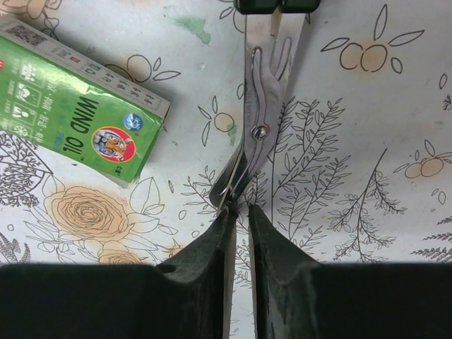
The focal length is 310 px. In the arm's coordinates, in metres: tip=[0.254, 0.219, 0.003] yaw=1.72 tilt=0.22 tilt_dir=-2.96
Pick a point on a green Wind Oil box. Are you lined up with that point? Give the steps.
Green Wind Oil box: pixel (50, 97)
Going straight down, the gripper lands at: (242, 207)
Gap right in the picture ≈ -0.060 m
Gap up in the picture ≈ 0.067 m
Picture right, in the arm's axes = (cos(yaw), sin(yaw)) = (cos(1.72), sin(1.72)) = (-0.149, 0.989)
Picture up, in the arm's axes = (-sin(yaw), cos(yaw)) = (-0.989, -0.149)
Move = gap right * picture right + gap up * picture up = -0.060 * (-0.149, 0.989) + 0.067 * (-0.989, -0.149) = (-0.057, -0.069) m
New position = tip + move = (0.254, 0.219) + (-0.057, -0.069) = (0.197, 0.150) m
Length of the move = sqrt((-0.057)^2 + (-0.069)^2) = 0.089 m
Lined up (within 0.02 m)? 0.089 >= 0.02, so no
